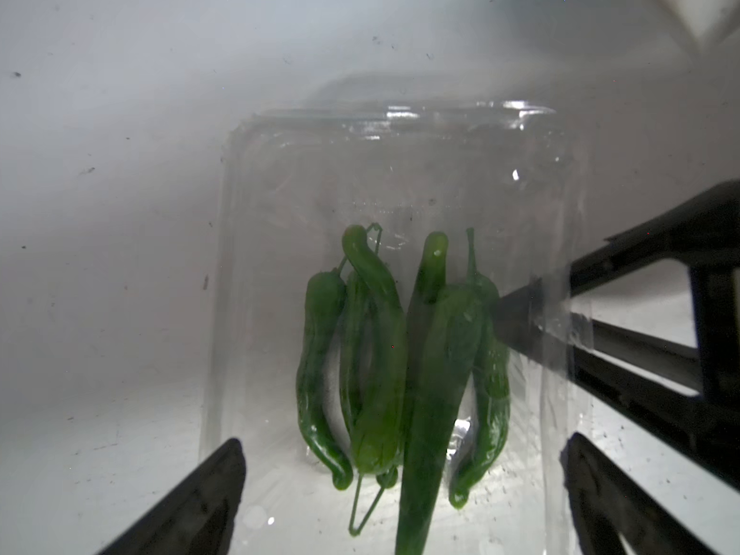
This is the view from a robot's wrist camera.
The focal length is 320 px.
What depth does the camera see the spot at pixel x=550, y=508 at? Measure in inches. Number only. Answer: 6.0
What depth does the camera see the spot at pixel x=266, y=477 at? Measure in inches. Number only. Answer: 7.1
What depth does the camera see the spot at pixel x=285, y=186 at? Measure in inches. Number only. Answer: 7.3
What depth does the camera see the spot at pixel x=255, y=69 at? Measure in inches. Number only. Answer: 7.7
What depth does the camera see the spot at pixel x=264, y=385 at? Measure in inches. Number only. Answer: 7.2
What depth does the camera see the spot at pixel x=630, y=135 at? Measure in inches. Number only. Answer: 6.0
